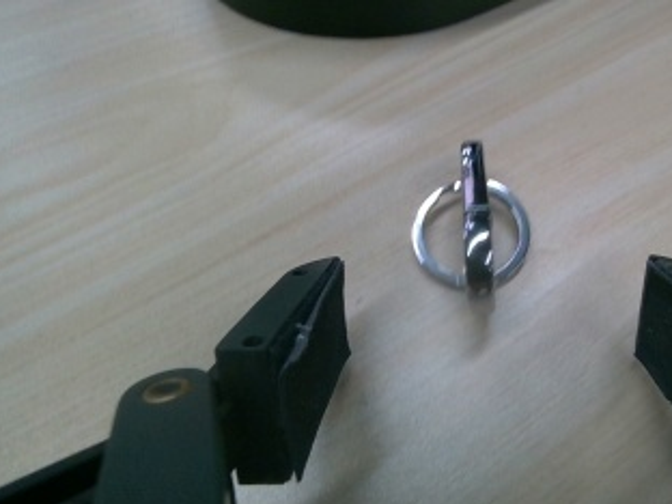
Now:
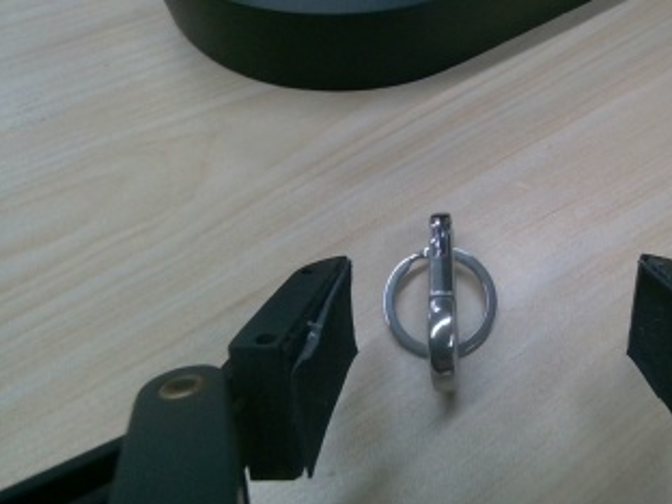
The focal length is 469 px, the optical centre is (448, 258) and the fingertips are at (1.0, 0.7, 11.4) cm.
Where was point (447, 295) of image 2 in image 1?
[482, 210]
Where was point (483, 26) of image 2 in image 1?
out of view
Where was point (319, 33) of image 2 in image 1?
out of view
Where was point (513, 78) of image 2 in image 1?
[540, 25]
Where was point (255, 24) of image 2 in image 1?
out of view
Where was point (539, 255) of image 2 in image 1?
[571, 191]
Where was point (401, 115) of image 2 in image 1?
[427, 60]
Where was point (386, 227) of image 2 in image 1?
[413, 165]
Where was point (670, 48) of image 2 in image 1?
out of view
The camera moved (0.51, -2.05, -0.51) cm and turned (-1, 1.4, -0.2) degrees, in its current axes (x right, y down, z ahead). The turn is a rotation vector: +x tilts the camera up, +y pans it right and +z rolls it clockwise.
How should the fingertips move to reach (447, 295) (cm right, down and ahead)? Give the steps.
In image 1: (482, 210)
Lens distortion: small
With the camera's turn undone = (482, 210) rotated by (1, -1.4, 0.2) degrees = (471, 202)
Parallax in y = 202 - 295 = -93 px
Pixels from centre = 202 - 258 = -56 px
Depth = (focal length · move down - pixels from centre · move ahead) / parallax = (469 · (-2.05) - (-56) · (-0.51)) / (-93) = (-961.45 - 28.56) / (-93) = -990.01 / (-93) = 10.6 cm
Right of the camera = (x - centre x) · depth / focal length = (447 - 448) · 10.6 / 469 = 0.0 cm
Down from the camera = (y - centre y) · depth / focal length = (295 - 258) · 10.6 / 469 = 0.8 cm
Offset = (right, down, depth) - fingertips = (0.0, 0.8, 10.6) - (1.0, 0.7, 11.4) = (-1.0, 0.1, -0.8) cm
Between the fingers? yes
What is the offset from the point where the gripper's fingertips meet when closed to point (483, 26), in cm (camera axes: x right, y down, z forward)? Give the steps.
In image 1: out of view, so can't triangulate
Depth ≈ 16.8 cm
Right of the camera = (x - centre x) · depth / focal length = (483 - 448) · 16.8 / 469 = 1.3 cm
Down from the camera = (y - centre y) · depth / focal length = (26 - 258) · 16.8 / 469 = -8.3 cm
Offset = (right, down, depth) - fingertips = (1.3, -8.3, 16.8) - (1.0, 0.7, 11.4) = (0.3, -9.0, 5.4) cm
Between the fingers? no
